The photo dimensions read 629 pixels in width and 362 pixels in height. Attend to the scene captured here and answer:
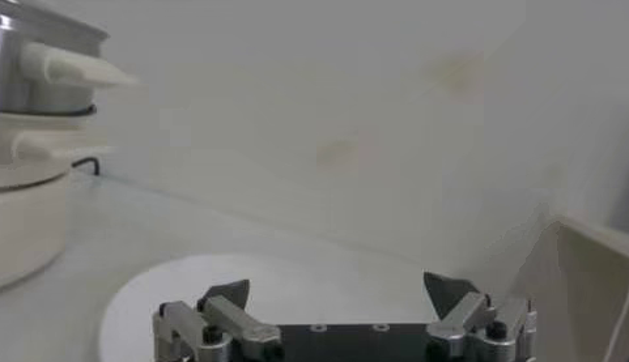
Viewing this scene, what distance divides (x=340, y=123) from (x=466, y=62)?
0.718 ft

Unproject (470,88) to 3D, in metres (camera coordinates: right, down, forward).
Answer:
(0.247, -0.147, 0.680)

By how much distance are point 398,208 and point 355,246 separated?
0.095 metres

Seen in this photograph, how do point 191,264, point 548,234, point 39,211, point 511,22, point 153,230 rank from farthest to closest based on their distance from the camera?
point 548,234
point 511,22
point 153,230
point 191,264
point 39,211

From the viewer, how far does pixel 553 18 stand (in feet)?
2.182

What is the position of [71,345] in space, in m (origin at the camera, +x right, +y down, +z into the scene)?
(-0.177, 0.120, 0.312)

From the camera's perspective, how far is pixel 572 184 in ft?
2.329

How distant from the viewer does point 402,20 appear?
661 millimetres

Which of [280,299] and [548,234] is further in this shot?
[548,234]

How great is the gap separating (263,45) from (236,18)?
2.23 inches

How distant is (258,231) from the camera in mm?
654

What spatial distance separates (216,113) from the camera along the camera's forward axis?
0.681 metres

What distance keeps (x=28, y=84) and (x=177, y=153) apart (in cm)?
39.3

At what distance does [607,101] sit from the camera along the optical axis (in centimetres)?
68.8

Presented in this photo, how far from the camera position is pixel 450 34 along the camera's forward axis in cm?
66.6

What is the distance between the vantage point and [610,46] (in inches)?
26.53

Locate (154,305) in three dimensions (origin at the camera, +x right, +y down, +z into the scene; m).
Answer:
(-0.135, 0.105, 0.364)

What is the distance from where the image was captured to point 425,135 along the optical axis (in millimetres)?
691

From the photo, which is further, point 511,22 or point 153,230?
point 511,22

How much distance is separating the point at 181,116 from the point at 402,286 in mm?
423

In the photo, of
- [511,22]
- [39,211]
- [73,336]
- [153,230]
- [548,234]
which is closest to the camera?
[73,336]

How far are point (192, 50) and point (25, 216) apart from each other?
40.4 centimetres

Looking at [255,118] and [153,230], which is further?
[255,118]
